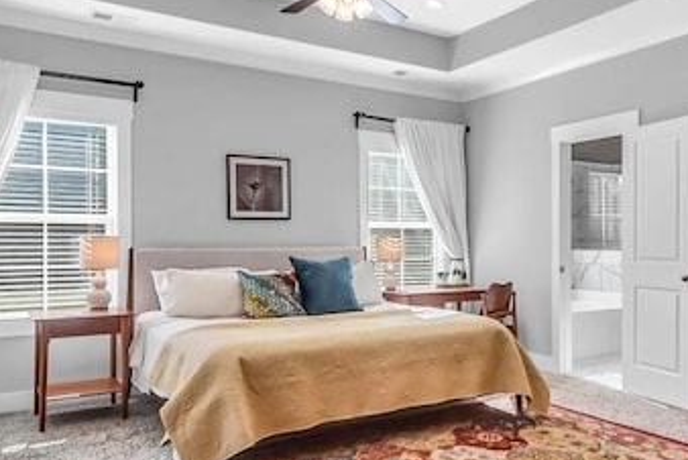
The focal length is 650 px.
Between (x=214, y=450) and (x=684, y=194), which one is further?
(x=684, y=194)

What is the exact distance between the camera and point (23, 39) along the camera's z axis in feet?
15.8

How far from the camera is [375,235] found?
606 cm

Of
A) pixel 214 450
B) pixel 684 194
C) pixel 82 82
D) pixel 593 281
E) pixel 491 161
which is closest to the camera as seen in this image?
pixel 214 450

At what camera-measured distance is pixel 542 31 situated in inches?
181

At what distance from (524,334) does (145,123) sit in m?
3.63

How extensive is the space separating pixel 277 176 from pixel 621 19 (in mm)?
2958

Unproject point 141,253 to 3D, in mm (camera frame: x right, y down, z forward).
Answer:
(-1431, 173, 5018)

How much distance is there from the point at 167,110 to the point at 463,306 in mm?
3118

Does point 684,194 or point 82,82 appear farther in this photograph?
point 82,82

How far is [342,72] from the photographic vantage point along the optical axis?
19.0 ft

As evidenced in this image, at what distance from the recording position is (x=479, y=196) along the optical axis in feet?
20.6

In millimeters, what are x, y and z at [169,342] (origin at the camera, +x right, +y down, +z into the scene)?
(-952, 640, 3856)

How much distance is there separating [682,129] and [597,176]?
3.75 m

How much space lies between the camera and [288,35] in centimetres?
502

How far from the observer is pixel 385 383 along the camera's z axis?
3.57 metres

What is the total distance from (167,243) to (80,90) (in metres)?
1.22

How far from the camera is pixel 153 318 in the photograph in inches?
183

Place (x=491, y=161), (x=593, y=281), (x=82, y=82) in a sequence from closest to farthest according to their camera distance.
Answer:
(x=82, y=82), (x=491, y=161), (x=593, y=281)

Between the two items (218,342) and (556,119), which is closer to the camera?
(218,342)

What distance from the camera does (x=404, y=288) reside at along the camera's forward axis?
6188mm

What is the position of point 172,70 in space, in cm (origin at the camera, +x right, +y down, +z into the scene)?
(-127, -121, 524)

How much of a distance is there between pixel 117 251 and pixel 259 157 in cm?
142
